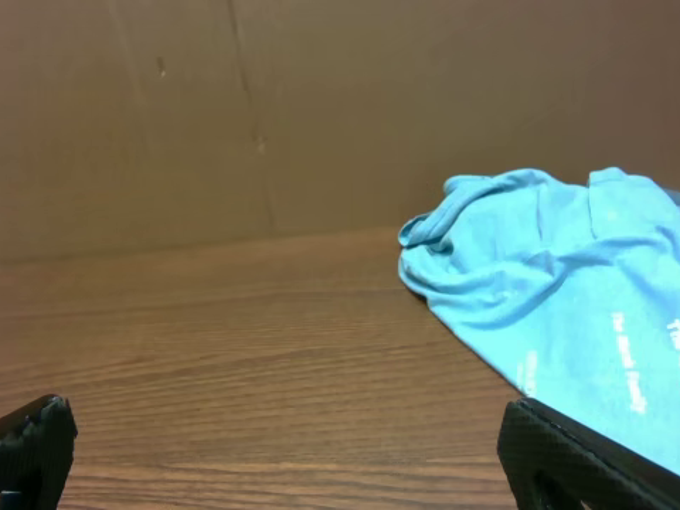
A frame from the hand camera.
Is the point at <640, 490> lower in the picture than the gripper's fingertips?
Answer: Yes.
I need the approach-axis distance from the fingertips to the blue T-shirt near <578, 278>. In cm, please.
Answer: The blue T-shirt near <578, 278> is 25.3 cm ahead.
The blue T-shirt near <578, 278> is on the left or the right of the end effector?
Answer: Looks like right.
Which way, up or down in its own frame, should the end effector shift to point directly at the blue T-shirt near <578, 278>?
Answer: Shift down.
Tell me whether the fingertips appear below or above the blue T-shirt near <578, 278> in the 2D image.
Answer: In the 2D image, the fingertips are below the blue T-shirt near <578, 278>.
